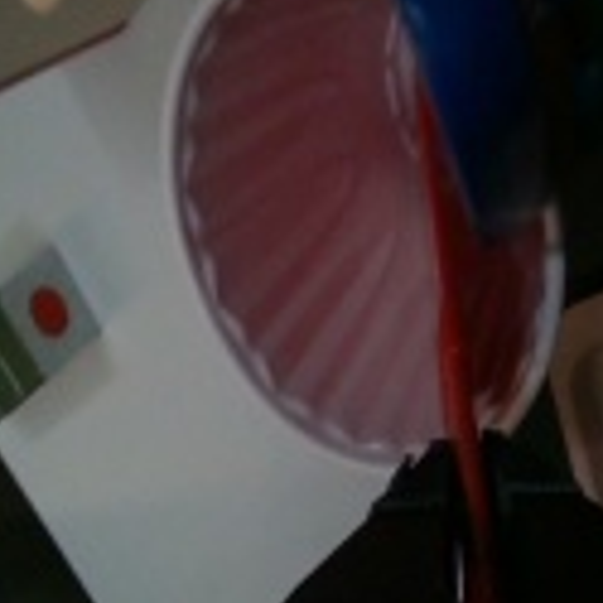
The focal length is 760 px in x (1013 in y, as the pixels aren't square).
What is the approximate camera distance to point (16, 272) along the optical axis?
1.236ft

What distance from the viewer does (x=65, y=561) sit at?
492mm

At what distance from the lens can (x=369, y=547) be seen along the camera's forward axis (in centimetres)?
9.7

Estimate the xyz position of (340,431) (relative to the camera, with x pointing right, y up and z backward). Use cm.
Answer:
(1.0, -2.6, -20.0)

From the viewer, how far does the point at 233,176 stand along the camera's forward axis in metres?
0.204

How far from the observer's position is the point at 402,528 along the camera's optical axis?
0.334ft

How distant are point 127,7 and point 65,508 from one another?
0.840ft

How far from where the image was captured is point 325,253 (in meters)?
0.222

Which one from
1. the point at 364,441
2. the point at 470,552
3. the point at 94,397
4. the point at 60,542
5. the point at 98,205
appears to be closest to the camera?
the point at 470,552

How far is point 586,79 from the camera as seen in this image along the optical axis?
23.4cm

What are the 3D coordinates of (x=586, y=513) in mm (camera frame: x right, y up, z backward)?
(39, -22, -98)

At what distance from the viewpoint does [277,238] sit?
21.6 centimetres

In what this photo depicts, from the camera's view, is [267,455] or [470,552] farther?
[267,455]

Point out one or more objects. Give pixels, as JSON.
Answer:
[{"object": "blue knife", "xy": [479, 36]}, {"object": "red knife", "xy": [455, 330]}]

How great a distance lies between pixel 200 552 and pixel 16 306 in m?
0.134

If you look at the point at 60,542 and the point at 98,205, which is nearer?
the point at 98,205

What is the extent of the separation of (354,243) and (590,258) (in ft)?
0.288

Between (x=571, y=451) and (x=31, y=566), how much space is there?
0.377 m
